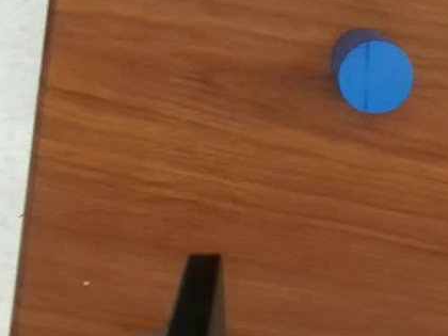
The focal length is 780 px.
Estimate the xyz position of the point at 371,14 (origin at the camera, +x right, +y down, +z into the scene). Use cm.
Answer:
(7.1, -7.4, 37.3)

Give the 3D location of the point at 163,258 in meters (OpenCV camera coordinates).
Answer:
(-0.031, 0.048, 0.420)

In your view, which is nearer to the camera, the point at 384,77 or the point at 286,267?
the point at 384,77

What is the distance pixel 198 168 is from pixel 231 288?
0.069 m

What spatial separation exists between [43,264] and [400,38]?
22.1 centimetres

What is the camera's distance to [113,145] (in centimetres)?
40.7

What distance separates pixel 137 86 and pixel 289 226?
0.344 ft

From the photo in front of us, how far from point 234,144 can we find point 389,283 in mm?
111

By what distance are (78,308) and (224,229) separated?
9.3 centimetres

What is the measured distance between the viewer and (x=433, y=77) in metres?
0.377

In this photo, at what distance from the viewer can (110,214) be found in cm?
41.7

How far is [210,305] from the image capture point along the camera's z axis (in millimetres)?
133

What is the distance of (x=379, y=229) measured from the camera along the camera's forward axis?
40.2 centimetres

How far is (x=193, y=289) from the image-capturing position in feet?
0.456

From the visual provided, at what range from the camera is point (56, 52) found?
39.9 centimetres

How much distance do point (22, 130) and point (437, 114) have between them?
1.004m

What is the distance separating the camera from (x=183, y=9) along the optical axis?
1.262 feet

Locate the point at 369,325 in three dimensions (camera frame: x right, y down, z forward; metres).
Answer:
(0.079, 0.085, 0.418)

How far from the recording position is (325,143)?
1.289ft

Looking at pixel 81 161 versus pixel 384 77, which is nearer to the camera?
pixel 384 77
